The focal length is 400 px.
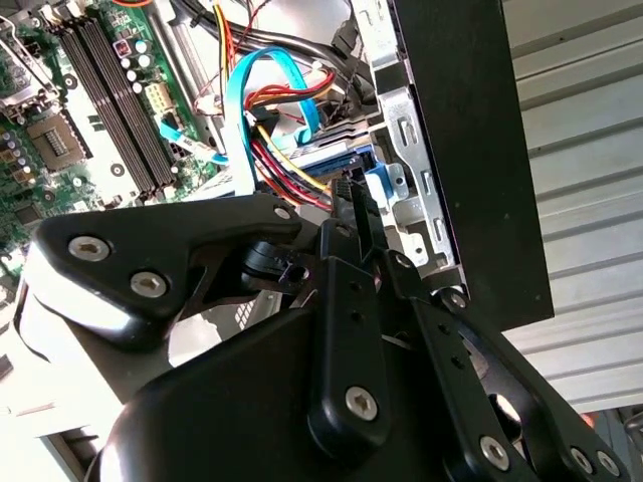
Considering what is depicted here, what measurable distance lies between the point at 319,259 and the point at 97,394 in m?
0.06

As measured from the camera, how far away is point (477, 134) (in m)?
0.16

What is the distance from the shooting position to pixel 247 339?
0.244 feet

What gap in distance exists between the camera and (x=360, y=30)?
15.0cm

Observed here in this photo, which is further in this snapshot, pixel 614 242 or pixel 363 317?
pixel 614 242

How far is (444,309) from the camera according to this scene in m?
0.12

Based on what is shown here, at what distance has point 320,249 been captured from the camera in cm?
11.4

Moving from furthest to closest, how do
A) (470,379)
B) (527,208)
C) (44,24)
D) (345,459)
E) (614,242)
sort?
(614,242)
(44,24)
(527,208)
(470,379)
(345,459)

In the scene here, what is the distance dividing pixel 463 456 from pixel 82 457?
1.880ft

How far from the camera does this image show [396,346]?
9.3cm

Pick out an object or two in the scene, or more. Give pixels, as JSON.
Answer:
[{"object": "blue data cable", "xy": [241, 89]}]

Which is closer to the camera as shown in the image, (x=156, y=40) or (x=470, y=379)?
(x=470, y=379)

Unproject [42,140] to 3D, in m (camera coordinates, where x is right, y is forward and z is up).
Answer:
(-0.237, 0.337, 0.085)

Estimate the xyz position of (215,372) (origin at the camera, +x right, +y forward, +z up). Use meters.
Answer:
(-0.017, 0.065, -0.022)

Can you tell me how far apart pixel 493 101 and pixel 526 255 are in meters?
0.07

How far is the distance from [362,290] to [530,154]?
0.971ft

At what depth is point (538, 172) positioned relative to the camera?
33.3 centimetres

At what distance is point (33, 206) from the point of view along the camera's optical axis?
365mm
